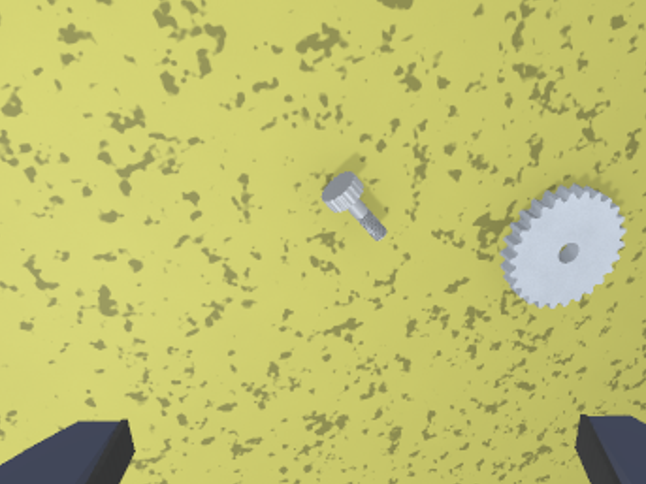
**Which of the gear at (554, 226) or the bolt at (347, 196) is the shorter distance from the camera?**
bolt

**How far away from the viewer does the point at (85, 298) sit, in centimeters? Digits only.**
22.1

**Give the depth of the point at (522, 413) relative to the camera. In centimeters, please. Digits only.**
30.0

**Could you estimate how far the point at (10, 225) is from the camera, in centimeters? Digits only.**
20.4

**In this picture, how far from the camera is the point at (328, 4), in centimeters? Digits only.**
19.8

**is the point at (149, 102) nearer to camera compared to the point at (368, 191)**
Yep.

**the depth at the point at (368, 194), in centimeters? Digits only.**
22.9

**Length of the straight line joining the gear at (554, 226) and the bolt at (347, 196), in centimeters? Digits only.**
9.1

